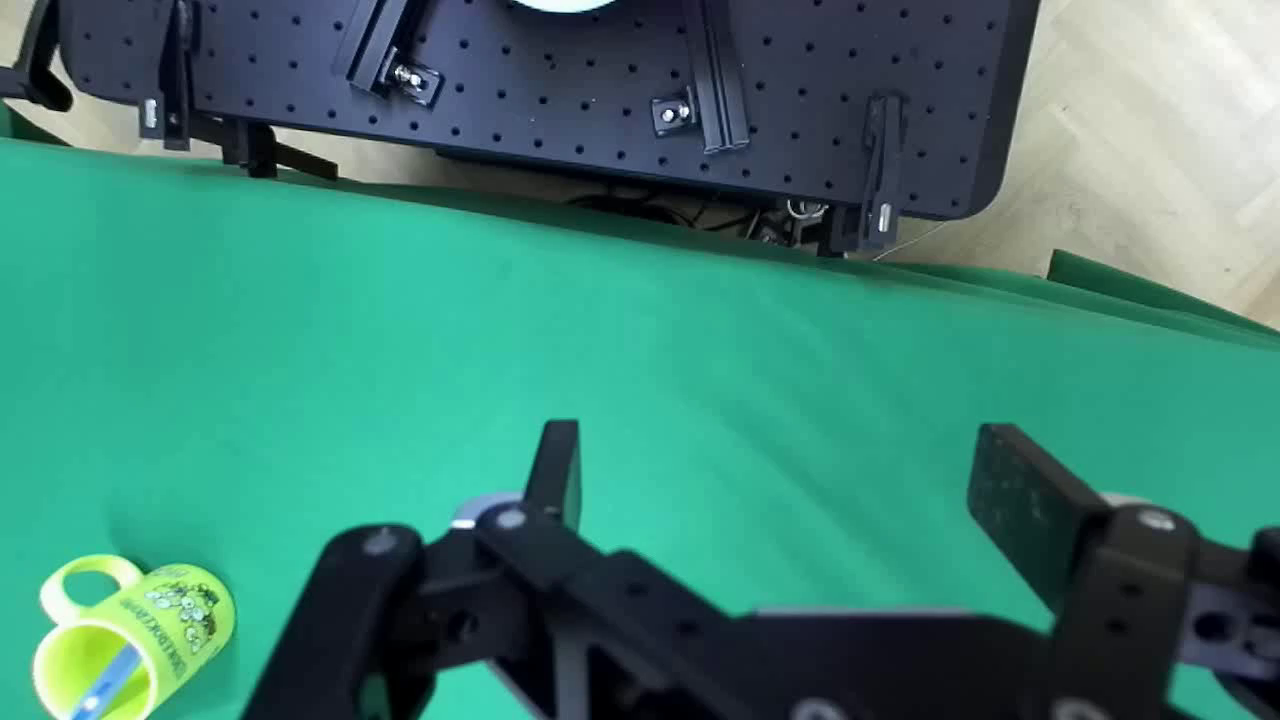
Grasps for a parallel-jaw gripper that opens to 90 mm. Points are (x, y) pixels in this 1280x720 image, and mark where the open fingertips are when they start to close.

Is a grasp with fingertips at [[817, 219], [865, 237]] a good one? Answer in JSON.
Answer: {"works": false, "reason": "finger_hits_object"}

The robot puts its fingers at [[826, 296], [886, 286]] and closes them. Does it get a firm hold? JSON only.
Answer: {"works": false, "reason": "misses"}

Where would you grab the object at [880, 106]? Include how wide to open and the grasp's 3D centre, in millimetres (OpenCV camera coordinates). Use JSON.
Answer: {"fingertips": [[849, 176], [910, 168]], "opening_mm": 43, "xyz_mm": [166, -136, 518]}

